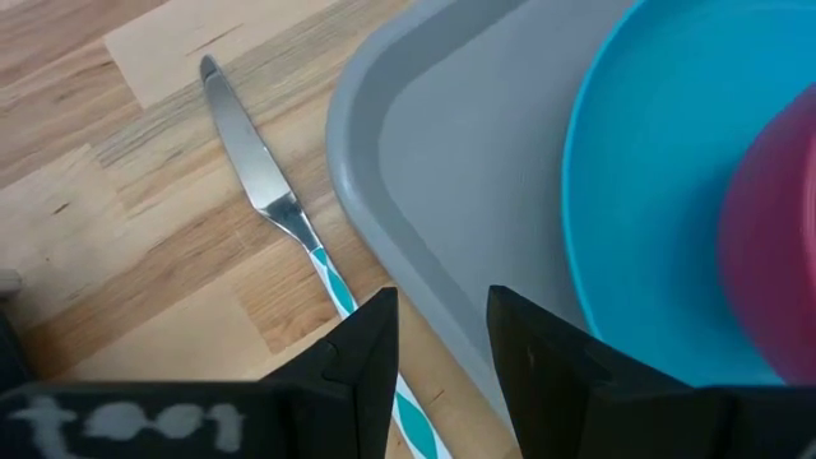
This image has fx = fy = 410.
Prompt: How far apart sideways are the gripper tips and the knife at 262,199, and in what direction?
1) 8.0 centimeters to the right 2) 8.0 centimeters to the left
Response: 2

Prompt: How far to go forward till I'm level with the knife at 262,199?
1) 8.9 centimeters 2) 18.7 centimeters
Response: 1

